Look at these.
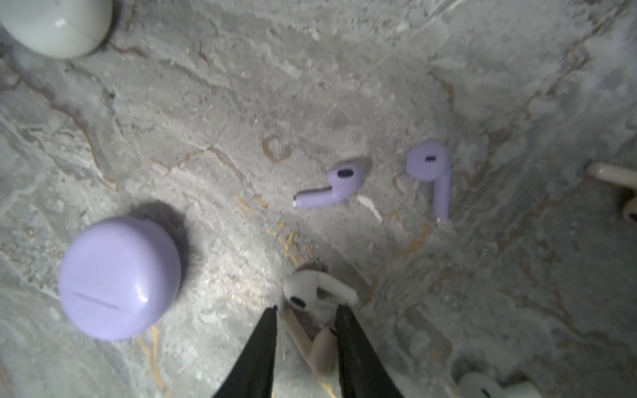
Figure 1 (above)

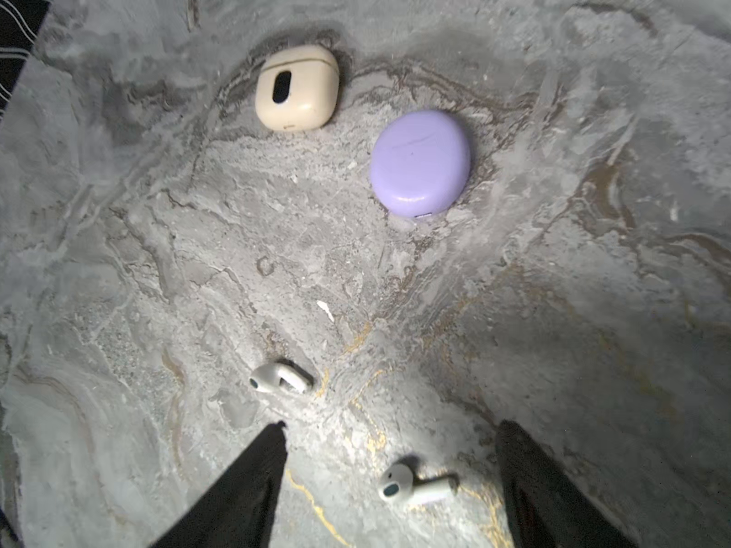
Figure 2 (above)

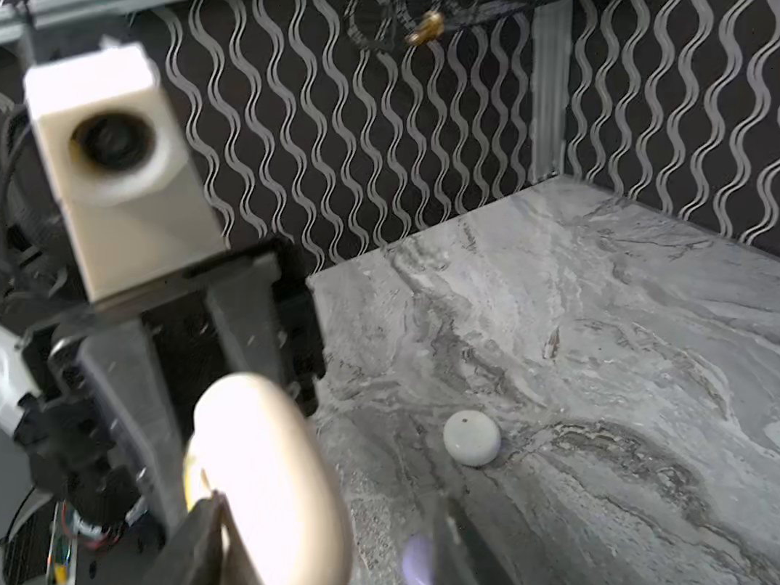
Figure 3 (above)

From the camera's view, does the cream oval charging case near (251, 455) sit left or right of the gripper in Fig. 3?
Left
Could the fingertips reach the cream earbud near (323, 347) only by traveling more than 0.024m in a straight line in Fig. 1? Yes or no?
No
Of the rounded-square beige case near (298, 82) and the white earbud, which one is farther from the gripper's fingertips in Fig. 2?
The rounded-square beige case
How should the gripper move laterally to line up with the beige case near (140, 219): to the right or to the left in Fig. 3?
Left
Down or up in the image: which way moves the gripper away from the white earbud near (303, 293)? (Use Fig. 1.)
Down
